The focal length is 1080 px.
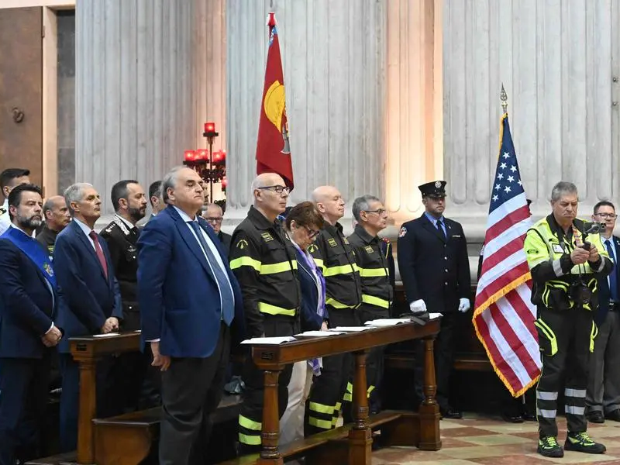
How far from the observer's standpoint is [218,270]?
5184 millimetres

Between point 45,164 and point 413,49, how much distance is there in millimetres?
4858

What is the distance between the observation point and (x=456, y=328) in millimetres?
8420

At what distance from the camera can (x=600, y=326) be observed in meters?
7.94

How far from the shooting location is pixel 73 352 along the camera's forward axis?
5592 millimetres

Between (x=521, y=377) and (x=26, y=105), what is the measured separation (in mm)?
7709

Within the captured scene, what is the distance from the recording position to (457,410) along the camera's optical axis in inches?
321

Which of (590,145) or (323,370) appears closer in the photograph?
(323,370)

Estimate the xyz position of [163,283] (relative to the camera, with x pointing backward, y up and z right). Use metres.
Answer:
(-5.06, -0.24, -0.68)

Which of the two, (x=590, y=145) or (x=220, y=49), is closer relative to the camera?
(x=590, y=145)

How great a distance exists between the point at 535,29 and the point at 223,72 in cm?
408

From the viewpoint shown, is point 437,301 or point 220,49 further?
point 220,49

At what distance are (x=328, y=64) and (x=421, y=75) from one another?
156 cm

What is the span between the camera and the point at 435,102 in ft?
34.5

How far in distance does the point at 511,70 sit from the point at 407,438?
3.15 meters

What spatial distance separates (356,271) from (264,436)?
1.94 metres

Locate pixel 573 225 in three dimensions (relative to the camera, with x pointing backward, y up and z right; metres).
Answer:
(-6.69, 0.04, 1.63)

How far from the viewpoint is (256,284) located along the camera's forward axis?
559 centimetres

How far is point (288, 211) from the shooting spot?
279 inches

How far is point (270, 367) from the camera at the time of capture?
5078 millimetres

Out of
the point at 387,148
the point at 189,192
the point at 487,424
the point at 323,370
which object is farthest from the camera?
the point at 387,148

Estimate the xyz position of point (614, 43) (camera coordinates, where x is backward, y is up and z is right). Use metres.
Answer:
(-8.32, 1.45, 2.35)

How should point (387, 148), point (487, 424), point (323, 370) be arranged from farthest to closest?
1. point (387, 148)
2. point (487, 424)
3. point (323, 370)
